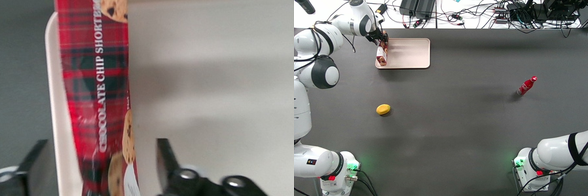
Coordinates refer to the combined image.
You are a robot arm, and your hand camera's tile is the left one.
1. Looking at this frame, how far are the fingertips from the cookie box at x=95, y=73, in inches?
2.4
